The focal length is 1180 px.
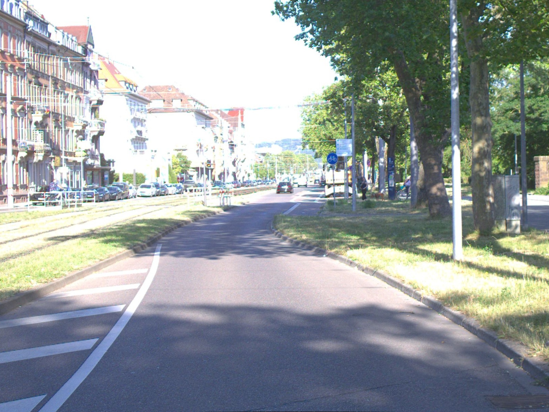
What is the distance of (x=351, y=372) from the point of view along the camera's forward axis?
9947 millimetres

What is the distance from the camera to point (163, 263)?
85.3ft

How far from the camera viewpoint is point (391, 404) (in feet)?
27.6

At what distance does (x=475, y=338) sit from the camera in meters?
12.2

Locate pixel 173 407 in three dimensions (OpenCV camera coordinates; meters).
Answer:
(-0.72, 1.42, 8.37)

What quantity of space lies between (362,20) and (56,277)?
71.2 feet

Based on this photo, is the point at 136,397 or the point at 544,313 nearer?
the point at 136,397

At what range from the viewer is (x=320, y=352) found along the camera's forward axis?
1112cm

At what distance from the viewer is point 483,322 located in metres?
12.6

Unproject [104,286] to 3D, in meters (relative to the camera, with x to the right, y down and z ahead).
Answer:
(-2.83, 1.32, 19.59)

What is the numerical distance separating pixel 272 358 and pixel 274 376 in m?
1.08

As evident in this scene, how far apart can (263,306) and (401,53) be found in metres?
21.6

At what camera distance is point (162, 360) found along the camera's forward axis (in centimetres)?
1078

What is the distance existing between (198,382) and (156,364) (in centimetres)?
104

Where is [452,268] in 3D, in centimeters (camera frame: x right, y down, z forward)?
(295, 103, 1950)

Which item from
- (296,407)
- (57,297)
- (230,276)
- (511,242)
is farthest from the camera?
(511,242)

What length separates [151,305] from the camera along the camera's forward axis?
16122 millimetres

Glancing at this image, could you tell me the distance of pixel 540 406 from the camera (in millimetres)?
8292

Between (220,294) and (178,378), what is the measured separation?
8340mm

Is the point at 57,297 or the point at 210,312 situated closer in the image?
the point at 210,312

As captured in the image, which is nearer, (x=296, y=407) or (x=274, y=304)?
(x=296, y=407)

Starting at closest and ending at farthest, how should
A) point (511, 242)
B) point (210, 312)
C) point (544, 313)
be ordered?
point (544, 313) → point (210, 312) → point (511, 242)

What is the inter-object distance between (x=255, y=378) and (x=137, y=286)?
10117 mm
